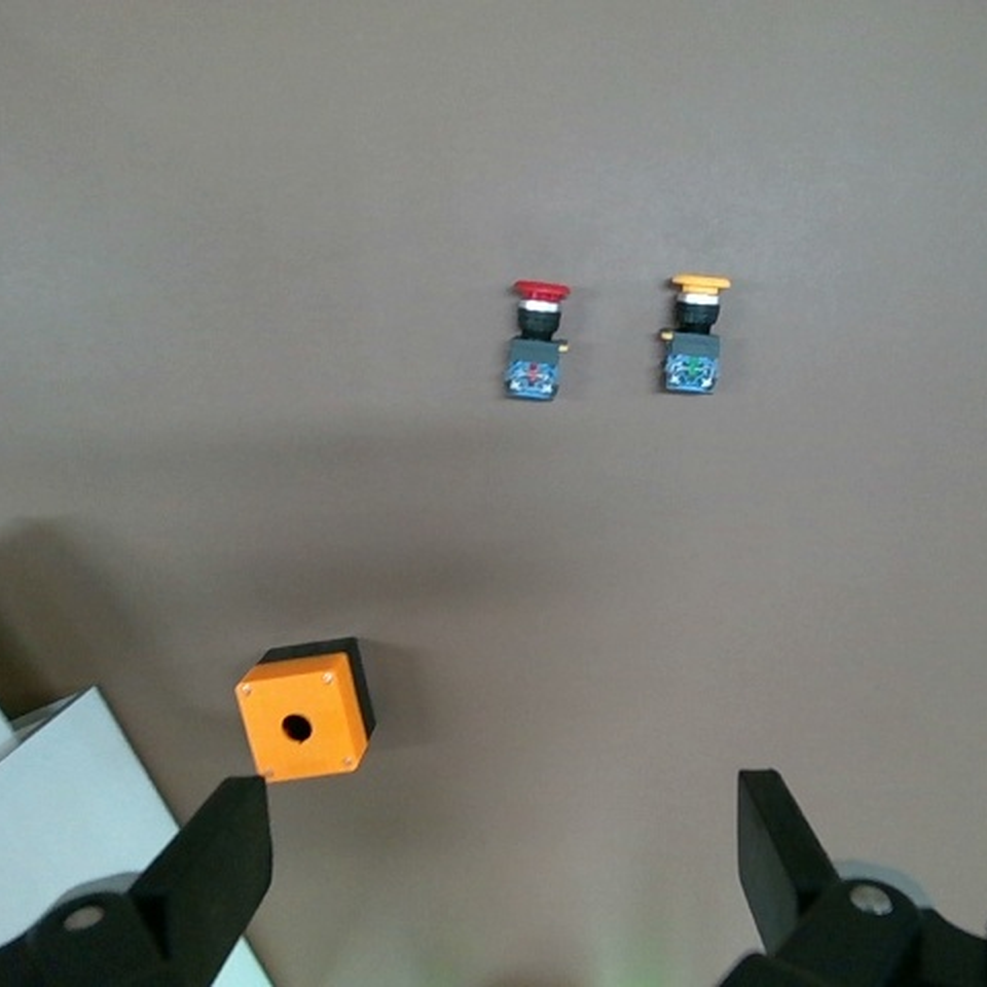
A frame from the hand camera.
Would you say the orange box at (307, 710) is less than 200 mm from the gripper's fingertips? Write 1 for yes and 0 for no. Answer: 0
